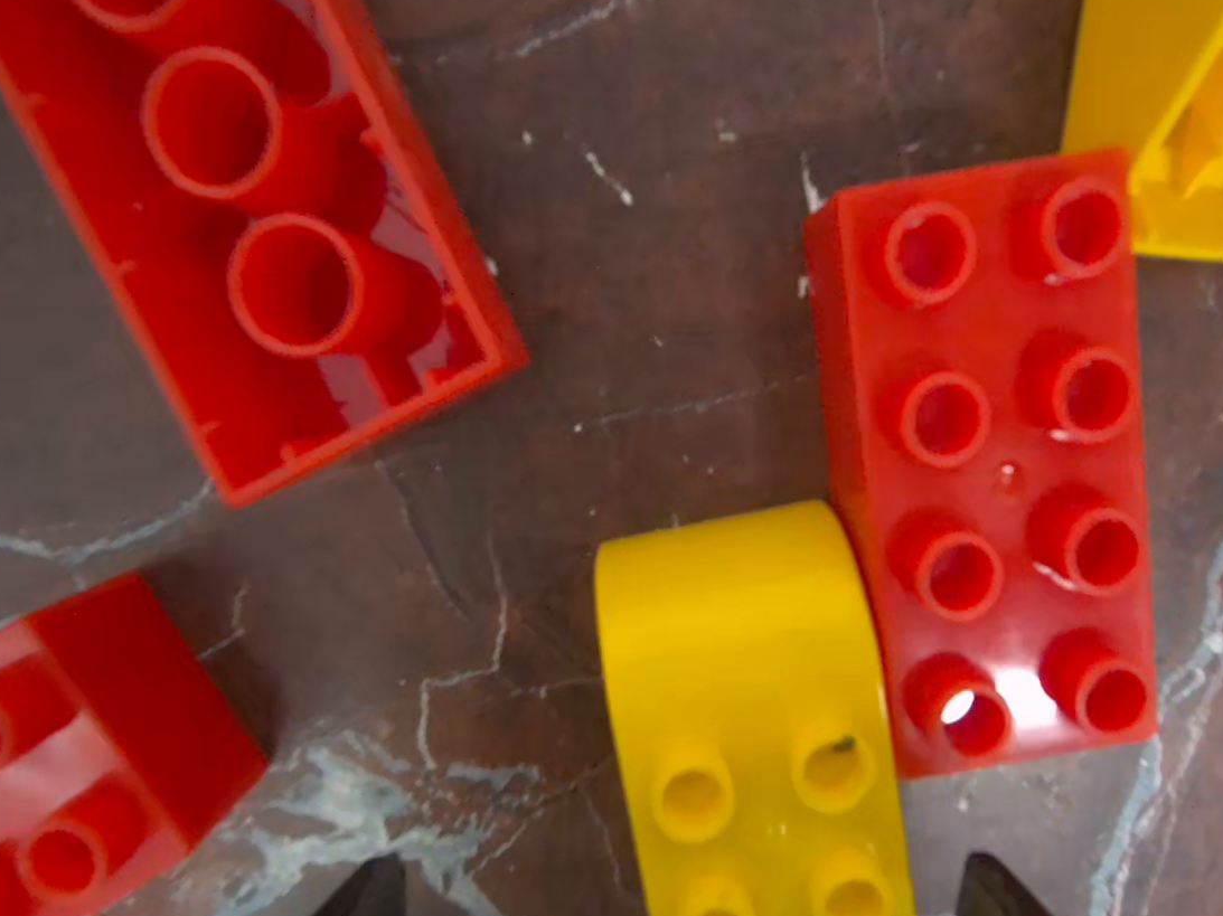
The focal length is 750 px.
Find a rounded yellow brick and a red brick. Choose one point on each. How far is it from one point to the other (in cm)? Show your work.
Rounded yellow brick: at (752, 746), depth ≈ 8.8 cm
Red brick: at (990, 455), depth ≈ 8.4 cm
Offset across the image ≈ 4.1 cm
Depth offset = 8.8 - 8.4 = 0.4 cm
Straight-line distance = √(offset across the image² + depth offset²) = √(4.1² + 0.4²) = 4.1 cm
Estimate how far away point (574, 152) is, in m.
0.096
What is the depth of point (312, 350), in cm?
7.6
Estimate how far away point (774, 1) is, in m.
0.094
